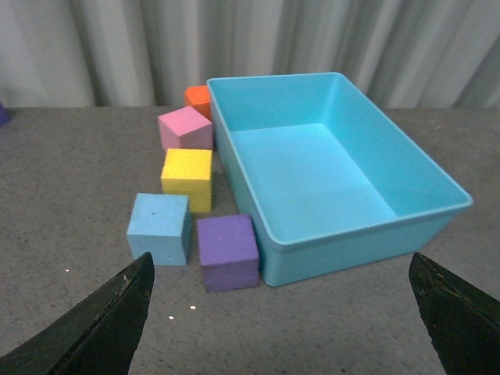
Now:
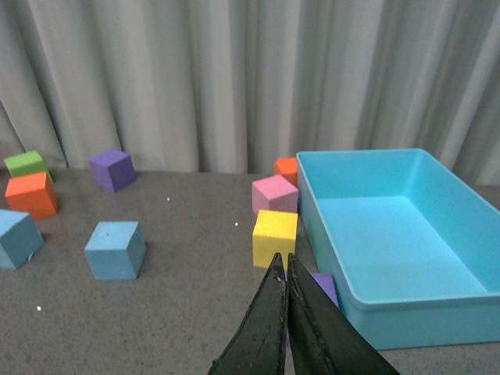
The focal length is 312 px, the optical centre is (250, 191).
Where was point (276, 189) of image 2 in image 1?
[187, 123]
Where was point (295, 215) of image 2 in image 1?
[209, 151]
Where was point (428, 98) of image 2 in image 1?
[345, 15]
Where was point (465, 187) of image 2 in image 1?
[378, 112]
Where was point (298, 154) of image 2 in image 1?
[209, 81]
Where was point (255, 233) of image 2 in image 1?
[164, 177]
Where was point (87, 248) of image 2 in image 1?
out of view
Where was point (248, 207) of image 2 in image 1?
[157, 145]
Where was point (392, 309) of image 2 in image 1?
[310, 245]
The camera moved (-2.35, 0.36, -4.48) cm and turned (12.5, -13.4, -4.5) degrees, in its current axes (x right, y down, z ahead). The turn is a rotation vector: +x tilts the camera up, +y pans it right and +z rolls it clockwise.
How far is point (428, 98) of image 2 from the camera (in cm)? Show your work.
Same point in image 1: (345, 15)
Lens distortion: small
Without the rotation = (345, 15) rotated by (-12.5, 13.4, 4.5) degrees = (431, 94)
Shift in y = 94 - 98 = -4 px, too small to triangulate
Depth by eye ~ 59.9 cm
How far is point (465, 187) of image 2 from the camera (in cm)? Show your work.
Same point in image 1: (378, 112)
Lens distortion: small
Without the rotation = (378, 112) rotated by (-12.5, 13.4, 4.5) degrees = (473, 190)
Shift in x = 473 - 465 = 8 px, too small to triangulate
Depth by eye ~ 45.6 cm
